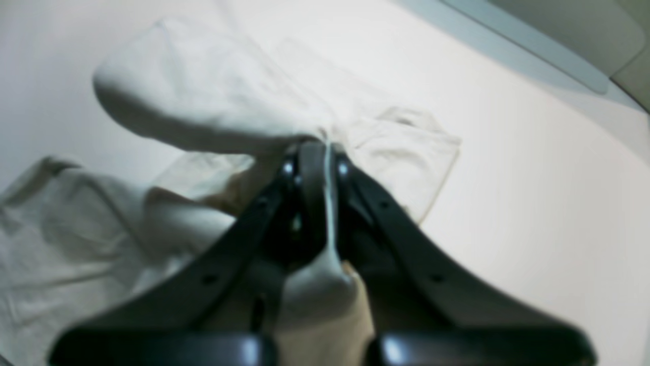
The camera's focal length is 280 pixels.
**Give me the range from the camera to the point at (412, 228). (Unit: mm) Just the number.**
73

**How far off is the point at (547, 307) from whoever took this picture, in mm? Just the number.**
262

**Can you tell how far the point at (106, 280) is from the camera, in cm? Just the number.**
19.2

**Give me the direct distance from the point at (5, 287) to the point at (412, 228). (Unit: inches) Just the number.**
11.0

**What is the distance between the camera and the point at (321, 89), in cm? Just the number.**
30.7

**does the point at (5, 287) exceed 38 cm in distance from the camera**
no

